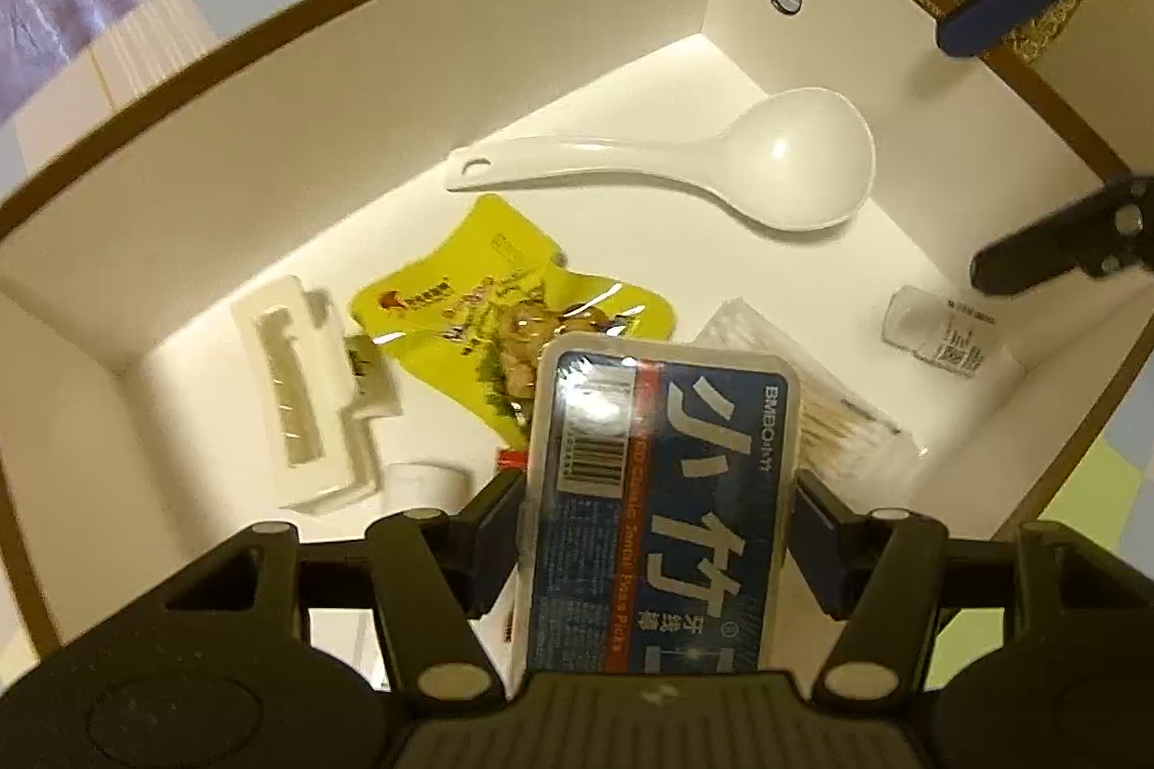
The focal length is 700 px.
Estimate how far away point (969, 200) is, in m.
0.266
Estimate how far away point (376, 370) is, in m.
0.248
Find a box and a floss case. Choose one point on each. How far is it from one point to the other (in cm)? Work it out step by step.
Box: pixel (299, 29), depth ≈ 18.8 cm
Floss case: pixel (662, 493), depth ≈ 13.4 cm
Offset in the image plane ≈ 17.2 cm
Depth offset = 18.8 − 13.4 = 5.4 cm
Straight-line distance = √(offset in the image plane² + depth offset²) = √(17.2² + 5.4²) = 18.0 cm
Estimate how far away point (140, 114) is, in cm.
16.6
